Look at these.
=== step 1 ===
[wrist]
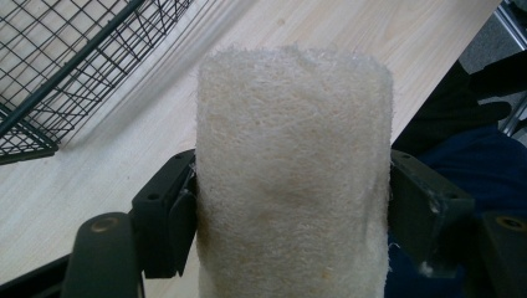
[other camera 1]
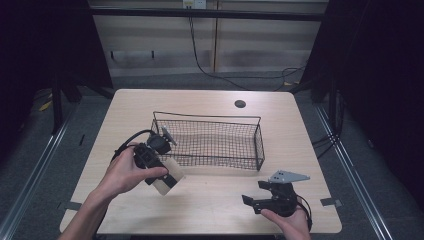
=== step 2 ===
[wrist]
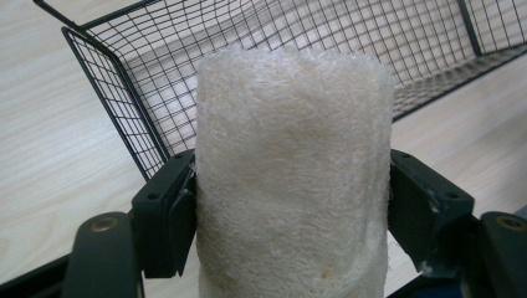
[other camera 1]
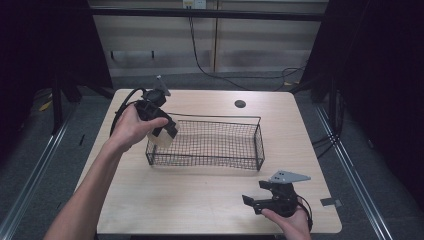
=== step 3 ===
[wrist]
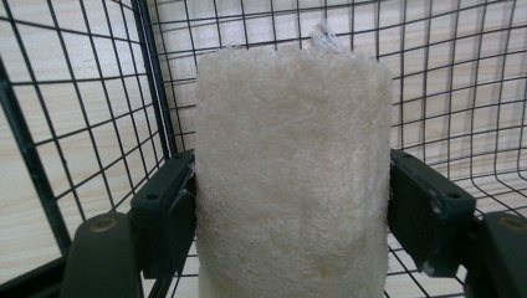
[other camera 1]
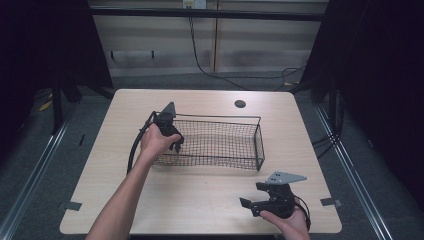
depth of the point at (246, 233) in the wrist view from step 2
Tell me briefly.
About 7.2 cm.
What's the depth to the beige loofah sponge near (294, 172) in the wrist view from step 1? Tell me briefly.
It's about 6.8 cm away.
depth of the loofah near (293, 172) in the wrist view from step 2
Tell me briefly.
Roughly 6.9 cm from the viewpoint.
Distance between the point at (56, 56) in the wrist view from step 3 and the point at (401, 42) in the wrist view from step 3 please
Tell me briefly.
Around 16.8 cm.
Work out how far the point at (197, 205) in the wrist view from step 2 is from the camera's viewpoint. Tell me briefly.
The depth is 8.1 cm.
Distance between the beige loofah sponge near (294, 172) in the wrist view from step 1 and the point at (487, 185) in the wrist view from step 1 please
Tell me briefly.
Around 33.0 cm.
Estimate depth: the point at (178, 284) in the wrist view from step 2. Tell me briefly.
Roughly 26.3 cm.
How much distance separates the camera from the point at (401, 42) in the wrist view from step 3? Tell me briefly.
It's about 13.3 cm away.
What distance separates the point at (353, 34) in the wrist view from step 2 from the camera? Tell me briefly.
Somewhere near 27.9 cm.
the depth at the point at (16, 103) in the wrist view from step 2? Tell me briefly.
It's 22.6 cm away.
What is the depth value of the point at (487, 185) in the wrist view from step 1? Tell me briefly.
29.4 cm, roughly.
